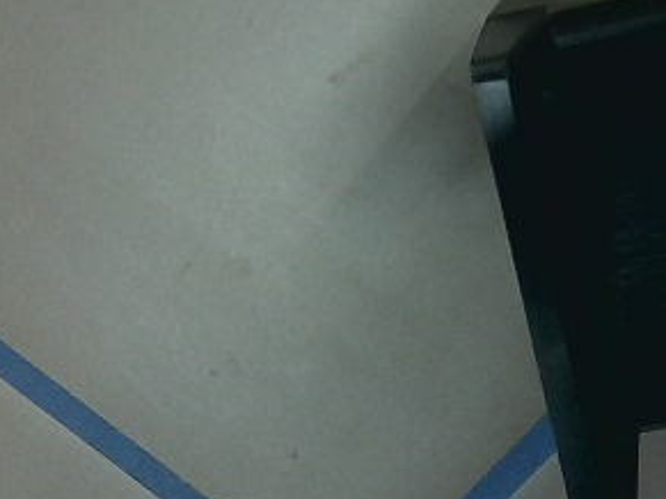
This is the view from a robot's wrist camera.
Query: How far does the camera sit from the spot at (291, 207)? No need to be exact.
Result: Approx. 30cm.
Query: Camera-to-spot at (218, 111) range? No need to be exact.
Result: Approx. 29cm.
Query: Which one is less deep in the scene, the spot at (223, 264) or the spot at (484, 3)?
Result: The spot at (484, 3).
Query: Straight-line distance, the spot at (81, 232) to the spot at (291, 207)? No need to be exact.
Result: Approx. 6cm.
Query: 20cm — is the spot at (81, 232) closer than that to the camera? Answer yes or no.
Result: No.
